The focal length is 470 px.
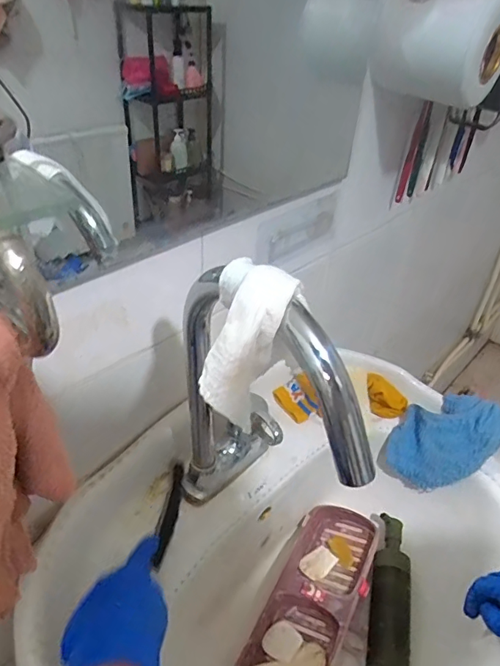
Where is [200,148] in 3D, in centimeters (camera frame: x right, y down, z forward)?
(-26.9, -100.9, 257.6)

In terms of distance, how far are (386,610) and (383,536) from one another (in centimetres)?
9.6

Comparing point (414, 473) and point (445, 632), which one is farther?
point (414, 473)

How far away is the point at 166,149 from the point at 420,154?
1891 millimetres

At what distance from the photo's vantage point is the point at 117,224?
2400 millimetres

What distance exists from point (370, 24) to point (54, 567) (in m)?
0.628

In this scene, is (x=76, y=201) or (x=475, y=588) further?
(x=475, y=588)

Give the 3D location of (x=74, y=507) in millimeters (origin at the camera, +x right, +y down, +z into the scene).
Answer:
(-174, 174, 469)

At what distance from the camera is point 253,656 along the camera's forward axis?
52.2cm

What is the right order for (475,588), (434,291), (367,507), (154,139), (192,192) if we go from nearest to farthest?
(475,588) → (367,507) → (434,291) → (154,139) → (192,192)

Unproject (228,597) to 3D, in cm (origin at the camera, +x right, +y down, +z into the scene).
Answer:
(-2.5, 31.8, 56.6)

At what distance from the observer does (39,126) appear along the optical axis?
83.69 inches

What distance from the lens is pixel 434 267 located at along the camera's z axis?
144.9 cm

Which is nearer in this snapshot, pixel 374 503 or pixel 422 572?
pixel 422 572

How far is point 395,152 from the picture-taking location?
800 millimetres

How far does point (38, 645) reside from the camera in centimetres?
37.7

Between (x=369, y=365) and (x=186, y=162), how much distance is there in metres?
2.075

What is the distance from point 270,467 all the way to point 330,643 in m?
0.194

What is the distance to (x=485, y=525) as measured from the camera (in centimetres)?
57.5

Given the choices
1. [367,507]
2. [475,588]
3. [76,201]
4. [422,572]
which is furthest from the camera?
[367,507]

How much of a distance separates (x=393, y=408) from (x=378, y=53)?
1.435 ft

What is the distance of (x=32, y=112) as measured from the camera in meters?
2.109

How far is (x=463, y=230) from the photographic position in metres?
1.292
